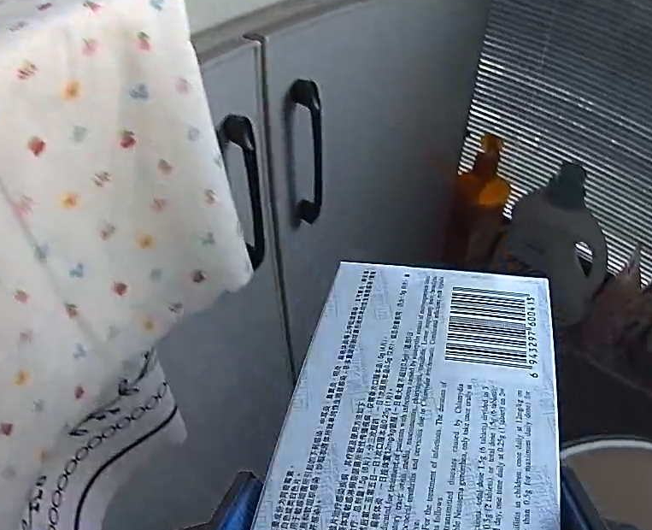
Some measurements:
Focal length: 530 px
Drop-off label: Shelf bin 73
If you stretched a string from point (386, 116) straight to the flat grey-blue medicine box located at (419, 456), how long would it be, in cm? Roughly is fine.
=> A string stretched from point (386, 116) to the flat grey-blue medicine box located at (419, 456) would measure 39 centimeters.
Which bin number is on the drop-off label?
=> The label says bin 73.
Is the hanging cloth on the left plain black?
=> No, the cloth is white with small colourful prints.
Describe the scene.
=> A pale box covered in printed text, with a barcode near one end, is in the foreground. Behind it are grey cabinet doors with black handles, and a white cloth with small colourful prints hangs on the left. On the right, an orange bottle and a grey jug-like bottle stand in front of window blinds.
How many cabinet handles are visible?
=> There are two cabinet handles visible.
How much distance lies between point (613, 209) and point (69, 222), point to point, in cm? Roughly is fine.
=> Measured in 3D, the distance from point (613, 209) to point (69, 222) is 70 centimeters.
Estimate depth: point (386, 116). (Unit: cm) Roughly is fine.
=> The camera is separated from point (386, 116) by 45 centimeters.
